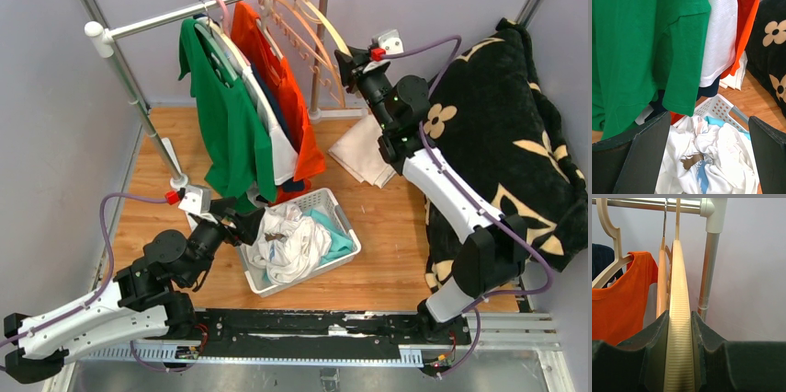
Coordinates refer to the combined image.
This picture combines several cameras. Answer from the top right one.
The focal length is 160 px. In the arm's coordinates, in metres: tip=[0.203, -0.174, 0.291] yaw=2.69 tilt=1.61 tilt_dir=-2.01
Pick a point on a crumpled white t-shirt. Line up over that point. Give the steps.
Crumpled white t-shirt: pixel (712, 157)
Spot straight below the gripper: (677, 176)
Error right in the image ≈ 0.060 m
Error up in the image ≈ 0.037 m
Image right, in the arm's axes = (cos(yaw), sin(yaw)) = (cos(2.69), sin(2.69)) = (-0.900, 0.436)
Image up, in the arm's axes = (-sin(yaw), cos(yaw)) = (-0.436, -0.900)
Move = error right × image right + error up × image up = 0.060 × (-0.900, 0.436) + 0.037 × (-0.436, -0.900) = (-0.070, -0.007) m
Target = tip + move = (0.203, -0.174) + (-0.070, -0.007) = (0.133, -0.181) m
Distance to move = √((-0.070)² + (-0.007)²) = 0.070 m
Lined up already (within 0.02 m)? 0.070 ≥ 0.02, so no
